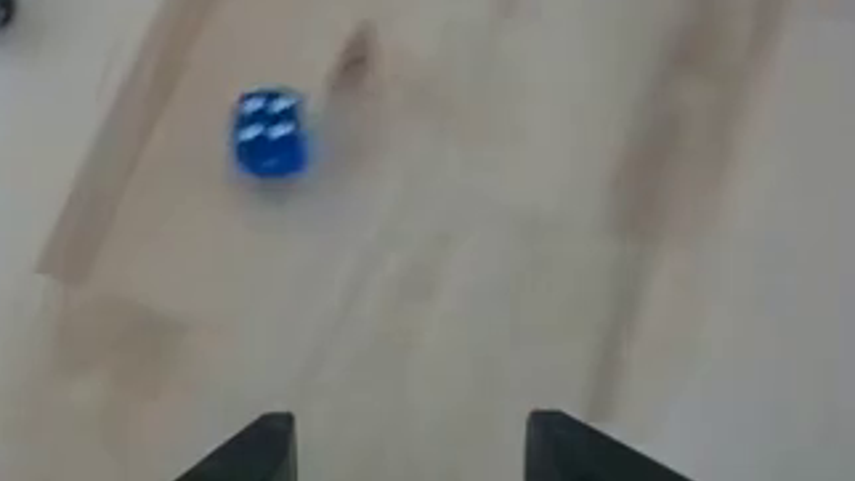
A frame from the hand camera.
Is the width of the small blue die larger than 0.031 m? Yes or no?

No.

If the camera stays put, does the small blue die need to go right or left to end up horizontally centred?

right

